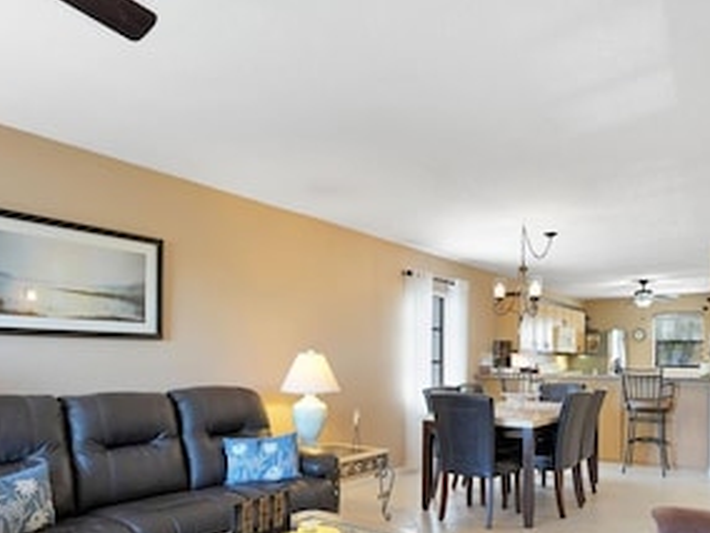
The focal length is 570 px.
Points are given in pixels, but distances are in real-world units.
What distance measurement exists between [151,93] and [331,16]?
3.71ft

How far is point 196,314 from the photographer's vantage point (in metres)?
4.16

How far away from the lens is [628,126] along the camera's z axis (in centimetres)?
303

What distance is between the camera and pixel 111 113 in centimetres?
325

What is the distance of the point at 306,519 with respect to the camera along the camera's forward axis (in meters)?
2.66

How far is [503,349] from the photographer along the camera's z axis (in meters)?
7.78

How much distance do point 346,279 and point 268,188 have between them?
1.35 metres

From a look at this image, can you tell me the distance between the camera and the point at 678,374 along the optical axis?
614 cm

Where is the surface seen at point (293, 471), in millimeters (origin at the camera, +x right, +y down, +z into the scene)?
(-366, 1296, 3460)

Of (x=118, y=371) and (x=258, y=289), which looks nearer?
(x=118, y=371)

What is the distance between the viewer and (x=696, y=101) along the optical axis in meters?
2.73

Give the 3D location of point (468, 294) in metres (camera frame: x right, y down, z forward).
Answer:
(1.49, 0.40, 7.23)

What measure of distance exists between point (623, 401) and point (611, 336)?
451cm

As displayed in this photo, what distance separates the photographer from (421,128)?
320cm

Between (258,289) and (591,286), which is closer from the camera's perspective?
(258,289)

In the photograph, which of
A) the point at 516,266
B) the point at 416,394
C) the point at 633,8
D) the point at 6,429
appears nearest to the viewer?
the point at 633,8

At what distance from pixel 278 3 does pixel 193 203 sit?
2.26m

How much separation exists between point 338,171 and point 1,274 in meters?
1.99

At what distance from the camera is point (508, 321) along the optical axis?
26.7 ft

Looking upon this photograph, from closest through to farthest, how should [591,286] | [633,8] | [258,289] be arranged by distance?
[633,8], [258,289], [591,286]

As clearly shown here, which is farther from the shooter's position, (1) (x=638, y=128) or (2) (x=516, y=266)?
(2) (x=516, y=266)

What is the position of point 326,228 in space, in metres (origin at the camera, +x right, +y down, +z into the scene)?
(-0.21, -0.27, 5.30)

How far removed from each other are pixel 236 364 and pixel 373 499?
1.61m
